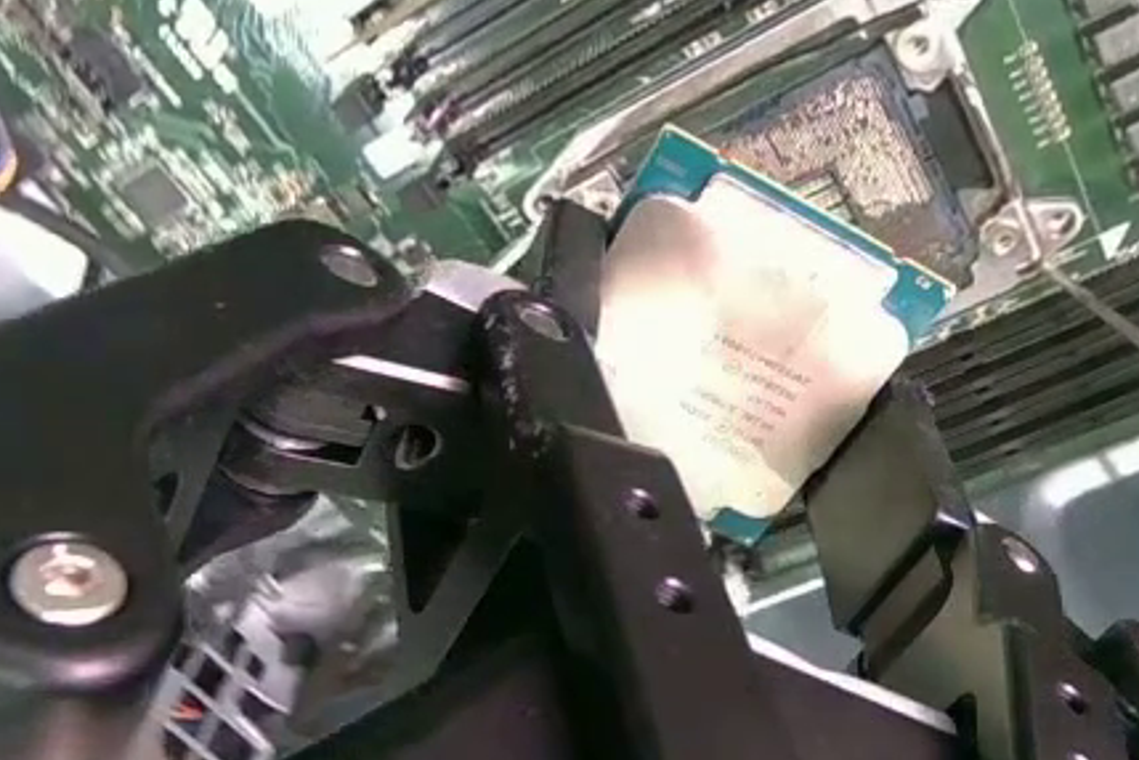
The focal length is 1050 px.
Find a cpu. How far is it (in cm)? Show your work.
Pixel: (752, 362)
Opposite edges: (606, 262), (857, 422)
Apparent size = √((857 - 606)² + (422 - 262)²) = 298 px
Real size ≈ 4.2 cm
Depth = focal length · real size / apparent size = 1050 · 4.2 / 298 = 14.8 cm
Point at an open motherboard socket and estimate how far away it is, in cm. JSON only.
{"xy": [872, 136], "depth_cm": 21.2}
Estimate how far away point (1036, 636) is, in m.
0.101
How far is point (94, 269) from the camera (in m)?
0.245
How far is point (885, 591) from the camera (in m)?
0.130
